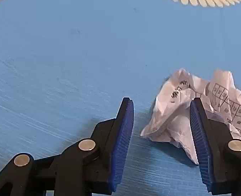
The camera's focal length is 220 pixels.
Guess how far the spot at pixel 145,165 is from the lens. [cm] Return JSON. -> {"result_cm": 14.2}
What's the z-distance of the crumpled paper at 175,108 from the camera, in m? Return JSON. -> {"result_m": 0.137}
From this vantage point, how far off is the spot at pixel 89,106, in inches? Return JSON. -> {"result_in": 6.4}
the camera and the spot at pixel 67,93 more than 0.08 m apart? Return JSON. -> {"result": true}
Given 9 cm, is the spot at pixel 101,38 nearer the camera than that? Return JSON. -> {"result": false}
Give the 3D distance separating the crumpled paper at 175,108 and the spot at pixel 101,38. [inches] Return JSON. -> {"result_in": 4.2}
